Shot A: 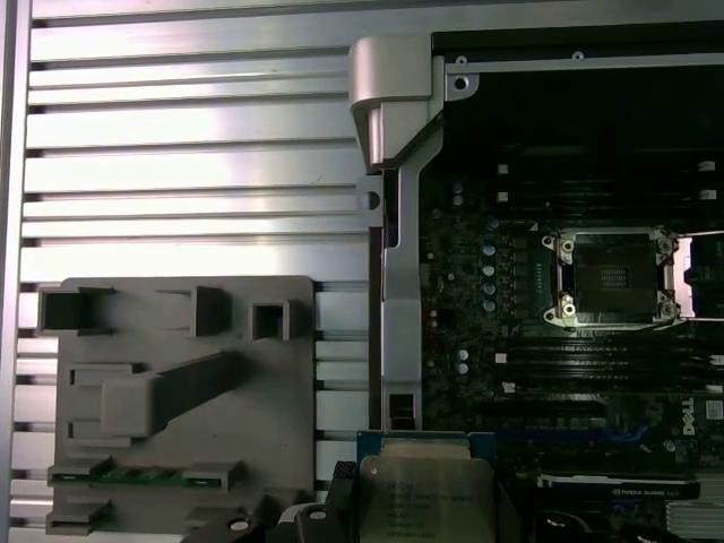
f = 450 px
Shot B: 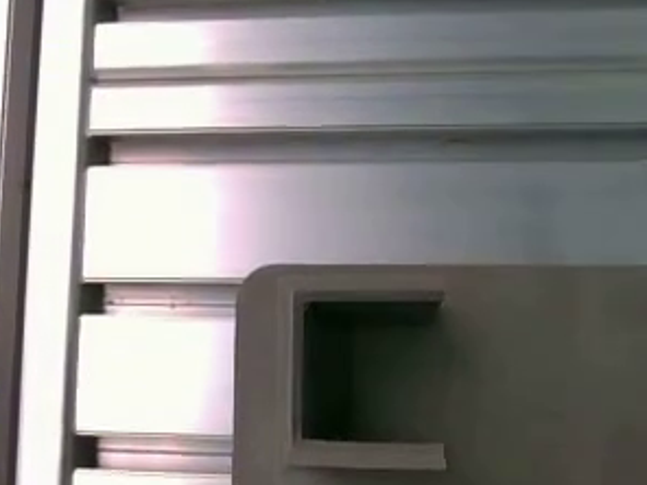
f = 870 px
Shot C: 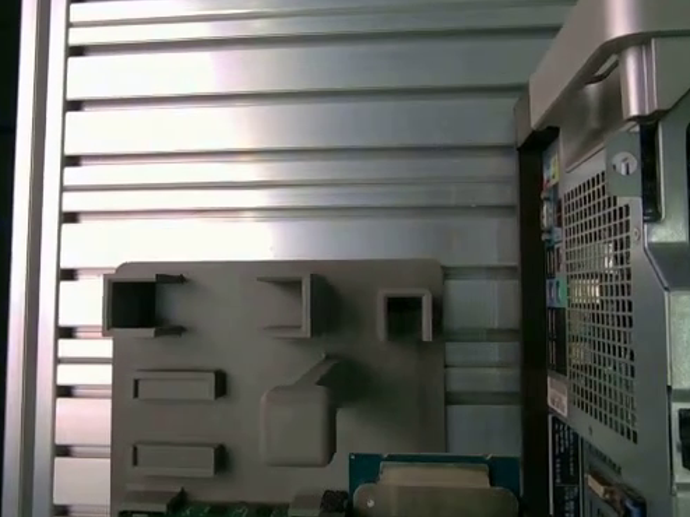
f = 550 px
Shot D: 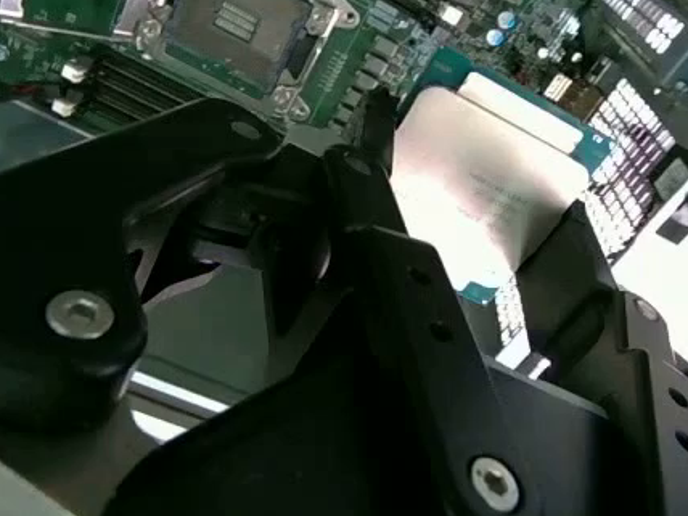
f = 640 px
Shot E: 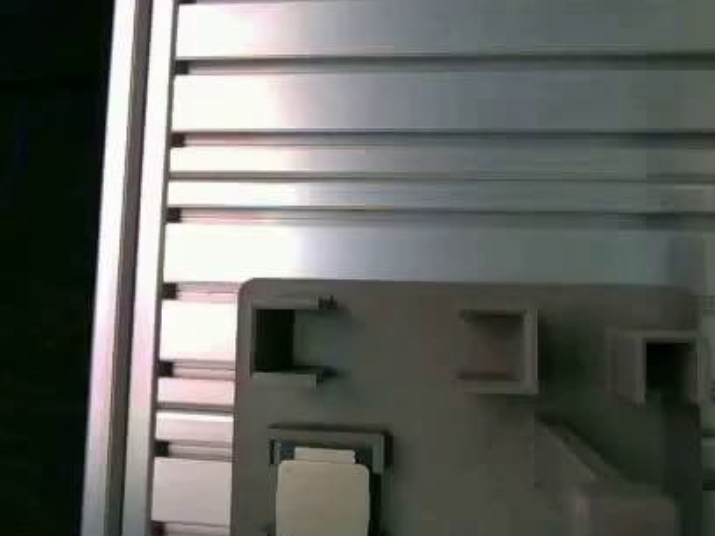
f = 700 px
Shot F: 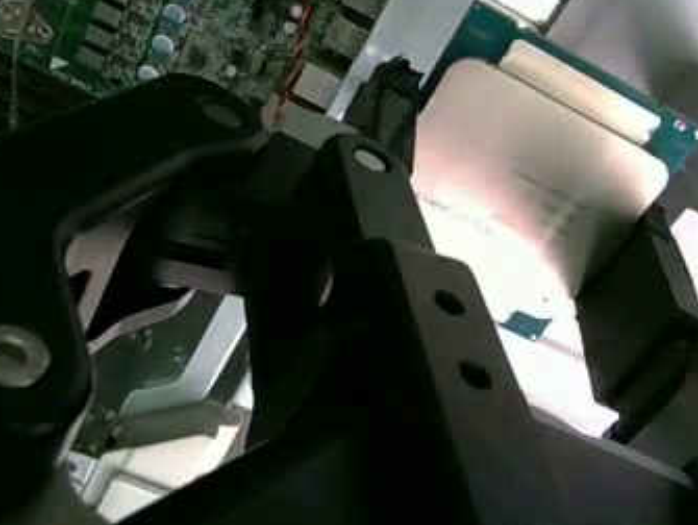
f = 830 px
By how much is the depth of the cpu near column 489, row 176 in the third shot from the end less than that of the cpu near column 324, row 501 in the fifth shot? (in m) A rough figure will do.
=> 0.19 m
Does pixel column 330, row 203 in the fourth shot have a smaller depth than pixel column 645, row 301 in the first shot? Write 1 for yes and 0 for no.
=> 1
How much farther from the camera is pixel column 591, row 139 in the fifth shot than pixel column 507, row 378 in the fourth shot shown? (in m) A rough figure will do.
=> 0.25 m
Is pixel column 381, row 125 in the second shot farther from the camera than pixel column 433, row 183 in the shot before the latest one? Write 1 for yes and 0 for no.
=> 0
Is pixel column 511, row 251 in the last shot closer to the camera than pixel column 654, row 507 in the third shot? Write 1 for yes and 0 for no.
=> 1
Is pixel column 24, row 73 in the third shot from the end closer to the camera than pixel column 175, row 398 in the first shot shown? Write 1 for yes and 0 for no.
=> 0
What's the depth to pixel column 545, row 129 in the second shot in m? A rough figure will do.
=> Roughly 0.22 m
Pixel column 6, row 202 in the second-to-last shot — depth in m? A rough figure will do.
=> Roughly 1.23 m
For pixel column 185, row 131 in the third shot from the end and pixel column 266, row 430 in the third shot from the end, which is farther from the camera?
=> Pixel column 185, row 131 in the third shot from the end
